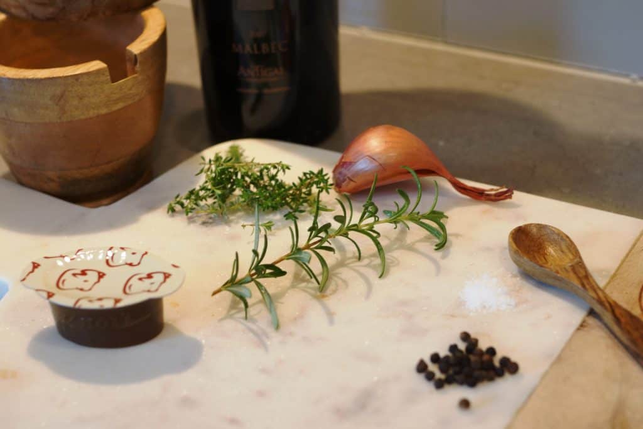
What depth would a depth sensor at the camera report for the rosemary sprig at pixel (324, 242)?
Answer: Estimated at 49.5 cm.
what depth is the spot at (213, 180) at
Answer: About 53.9 cm.
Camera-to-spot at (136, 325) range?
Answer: It's about 45.6 cm away.
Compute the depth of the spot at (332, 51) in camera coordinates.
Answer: Approximately 61.0 cm.
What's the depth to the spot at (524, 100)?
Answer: I'd estimate 67.1 cm.
